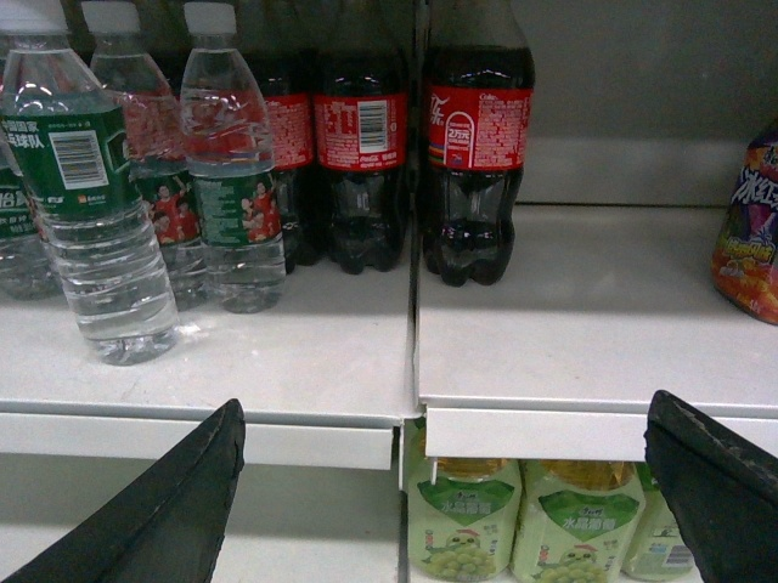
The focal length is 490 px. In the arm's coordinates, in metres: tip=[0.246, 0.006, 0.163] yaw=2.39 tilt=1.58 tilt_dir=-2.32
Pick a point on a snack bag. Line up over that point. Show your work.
Snack bag: pixel (748, 243)
Where the gripper would land: below the picture
Offset right in the picture ≈ 0.260 m
Offset up in the picture ≈ 0.278 m
Picture right, in the arm's axes = (cos(yaw), sin(yaw)) = (cos(2.39), sin(2.39)) = (-0.731, 0.683)
Picture up, in the arm's axes = (-sin(yaw), cos(yaw)) = (-0.683, -0.731)
Move = offset right · picture right + offset up · picture up = 0.260 · (-0.731, 0.683) + 0.278 · (-0.683, -0.731) = (-0.380, -0.026) m
New position = tip + move = (0.246, 0.006) + (-0.380, -0.026) = (-0.134, -0.020) m
Distance to move = √((-0.380)² + (-0.026)²) = 0.381 m
Lined up to begin with (within 0.02 m)? 0.381 ≥ 0.02, so no
